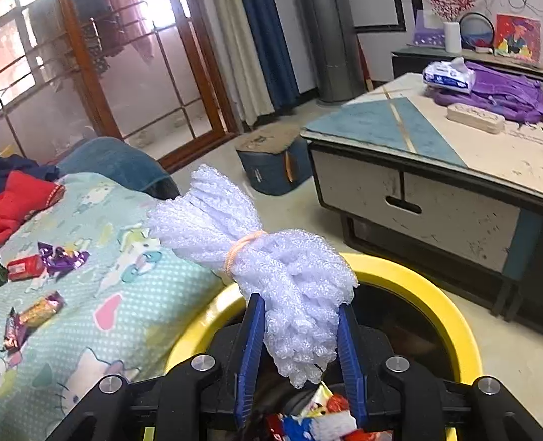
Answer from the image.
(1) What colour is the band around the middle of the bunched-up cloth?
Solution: Orange
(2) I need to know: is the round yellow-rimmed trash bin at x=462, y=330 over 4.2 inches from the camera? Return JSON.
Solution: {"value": true}
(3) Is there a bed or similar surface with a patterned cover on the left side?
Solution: Yes, there is.
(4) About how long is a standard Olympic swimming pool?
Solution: 50 metres
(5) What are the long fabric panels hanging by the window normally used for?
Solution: Curtains are used to block light and give privacy.
